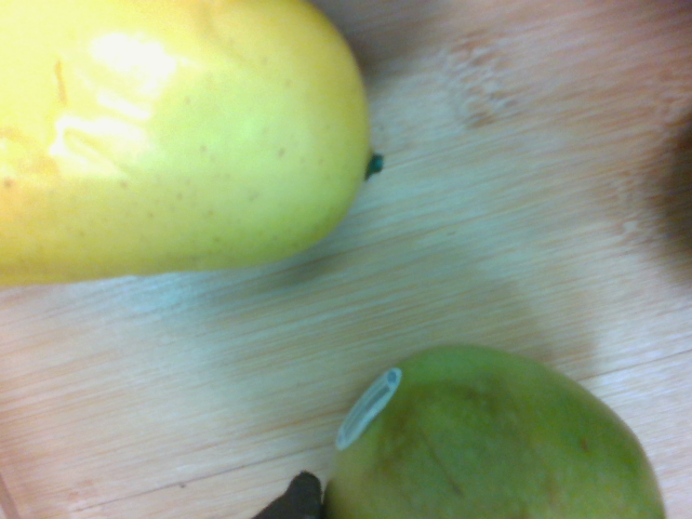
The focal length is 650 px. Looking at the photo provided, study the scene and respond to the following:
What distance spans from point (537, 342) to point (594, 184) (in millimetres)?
38

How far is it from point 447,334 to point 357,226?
0.03 meters

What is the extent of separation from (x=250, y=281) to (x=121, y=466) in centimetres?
5.4

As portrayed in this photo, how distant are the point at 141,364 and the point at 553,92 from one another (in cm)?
10.8

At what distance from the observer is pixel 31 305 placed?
14.4 cm

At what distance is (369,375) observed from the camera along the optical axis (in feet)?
0.50

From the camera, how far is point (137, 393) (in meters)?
0.15

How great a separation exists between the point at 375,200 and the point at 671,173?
0.07 m

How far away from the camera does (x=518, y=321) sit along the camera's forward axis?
5.93 inches

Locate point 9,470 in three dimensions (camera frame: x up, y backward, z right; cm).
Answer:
(-5.1, -15.4, -7.9)

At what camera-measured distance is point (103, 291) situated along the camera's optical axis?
144 mm

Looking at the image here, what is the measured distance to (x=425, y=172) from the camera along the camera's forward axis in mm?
141

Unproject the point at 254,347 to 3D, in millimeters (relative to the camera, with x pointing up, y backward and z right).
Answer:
(-21, -149, -21)

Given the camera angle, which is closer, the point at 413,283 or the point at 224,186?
the point at 224,186

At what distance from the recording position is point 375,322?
14.9 cm

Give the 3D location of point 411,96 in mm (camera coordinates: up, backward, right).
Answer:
(33, -137, 13)

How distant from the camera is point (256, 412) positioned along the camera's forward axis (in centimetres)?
15.3

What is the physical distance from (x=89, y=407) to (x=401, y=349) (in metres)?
0.07

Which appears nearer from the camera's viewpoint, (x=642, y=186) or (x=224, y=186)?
(x=224, y=186)

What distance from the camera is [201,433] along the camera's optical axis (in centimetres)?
15.3
